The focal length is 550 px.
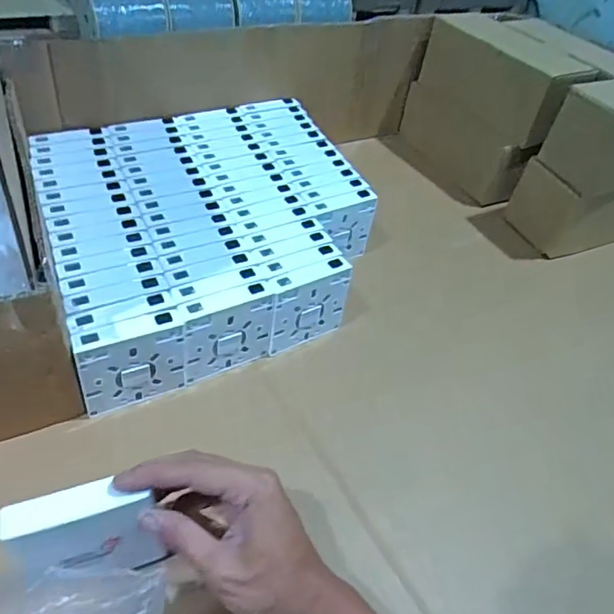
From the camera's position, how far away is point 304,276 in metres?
0.512

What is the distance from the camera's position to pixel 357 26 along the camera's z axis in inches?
29.26

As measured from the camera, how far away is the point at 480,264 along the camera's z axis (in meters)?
0.700

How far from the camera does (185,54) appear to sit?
0.652 m

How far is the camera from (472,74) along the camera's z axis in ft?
2.435

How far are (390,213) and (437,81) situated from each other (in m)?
0.210

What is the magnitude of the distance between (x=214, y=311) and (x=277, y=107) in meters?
0.374

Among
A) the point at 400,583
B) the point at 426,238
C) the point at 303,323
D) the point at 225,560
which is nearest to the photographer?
the point at 225,560

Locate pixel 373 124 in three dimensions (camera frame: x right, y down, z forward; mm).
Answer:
(103, -283, 851)

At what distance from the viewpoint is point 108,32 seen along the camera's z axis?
0.589m

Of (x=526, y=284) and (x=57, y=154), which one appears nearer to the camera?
(x=57, y=154)

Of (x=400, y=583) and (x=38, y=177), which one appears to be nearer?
(x=400, y=583)

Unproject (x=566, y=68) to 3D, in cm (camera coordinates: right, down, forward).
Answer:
(30.4, -27.9, 64.3)

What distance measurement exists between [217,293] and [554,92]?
0.471m

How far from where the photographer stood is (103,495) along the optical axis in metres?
0.335

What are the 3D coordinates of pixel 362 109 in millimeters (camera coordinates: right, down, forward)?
(82, -292, 815)

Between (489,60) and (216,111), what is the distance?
35.9 cm

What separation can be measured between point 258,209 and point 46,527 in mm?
356

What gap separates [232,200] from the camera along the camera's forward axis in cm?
57.7

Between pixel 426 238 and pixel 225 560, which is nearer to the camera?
pixel 225 560

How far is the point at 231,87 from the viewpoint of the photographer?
70.6 centimetres

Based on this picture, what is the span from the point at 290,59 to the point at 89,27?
0.256 m

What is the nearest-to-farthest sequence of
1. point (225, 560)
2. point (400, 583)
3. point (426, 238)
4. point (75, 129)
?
1. point (225, 560)
2. point (400, 583)
3. point (75, 129)
4. point (426, 238)
